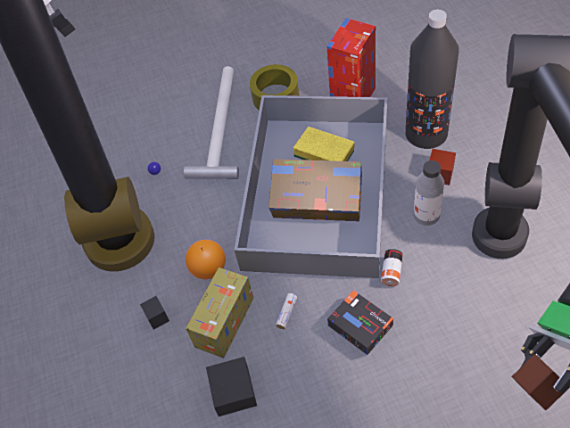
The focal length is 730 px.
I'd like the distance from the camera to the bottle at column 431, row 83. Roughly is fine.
Close to 1.4 metres.
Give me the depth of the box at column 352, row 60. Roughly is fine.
The camera is 1.4 metres from the box at column 352, row 60.
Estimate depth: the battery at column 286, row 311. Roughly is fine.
Roughly 1.3 metres.
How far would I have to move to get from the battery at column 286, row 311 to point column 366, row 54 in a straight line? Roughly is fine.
It comes to 0.5 metres.
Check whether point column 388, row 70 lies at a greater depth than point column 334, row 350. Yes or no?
yes
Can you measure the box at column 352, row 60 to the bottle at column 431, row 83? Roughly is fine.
Estimated: 0.2 metres.
